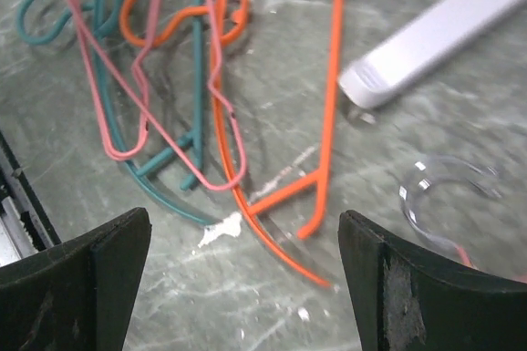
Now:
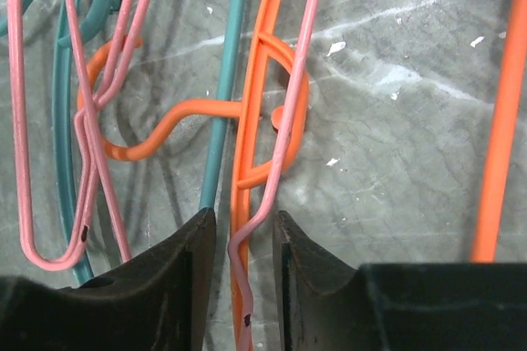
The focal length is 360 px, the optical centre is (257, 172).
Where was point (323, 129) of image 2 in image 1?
[241, 37]
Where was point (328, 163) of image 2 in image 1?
[248, 52]
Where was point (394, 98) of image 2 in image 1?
[275, 12]
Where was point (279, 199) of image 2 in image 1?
[227, 78]
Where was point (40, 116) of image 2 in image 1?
[71, 86]
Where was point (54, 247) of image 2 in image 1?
[92, 161]
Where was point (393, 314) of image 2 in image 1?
on the gripper
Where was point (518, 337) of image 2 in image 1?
on the gripper
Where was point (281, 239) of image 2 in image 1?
on the gripper
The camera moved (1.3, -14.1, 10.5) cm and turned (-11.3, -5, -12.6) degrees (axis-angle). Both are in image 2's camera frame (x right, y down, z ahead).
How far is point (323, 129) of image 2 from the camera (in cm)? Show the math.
Same point in image 1: (241, 37)
Lens distortion: small
Without the rotation = (241, 37) rotated by (11.3, 5, 12.6) degrees = (314, -49)
Parallax in y = -49 - 129 = -178 px
Pixels from centre = -49 - 172 = -221 px
Depth = (focal length · move down - pixels from centre · move ahead) / parallax = (360 · (-14.1) - (-221) · 10.5) / (-178) = (-5076 - (-2320.5)) / (-178) = -2755.5 / (-178) = 15.5 cm
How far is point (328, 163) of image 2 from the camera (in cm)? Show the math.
Same point in image 1: (248, 52)
Lens distortion: small
Without the rotation = (248, 52) rotated by (11.3, 5, 12.6) degrees = (317, -29)
Parallax in y = -29 - 163 = -192 px
Pixels from centre = -29 - 172 = -201 px
Depth = (focal length · move down - pixels from centre · move ahead) / parallax = (360 · (-14.1) - (-201) · 10.5) / (-192) = (-5076 - (-2110.5)) / (-192) = -2965.5 / (-192) = 15.4 cm
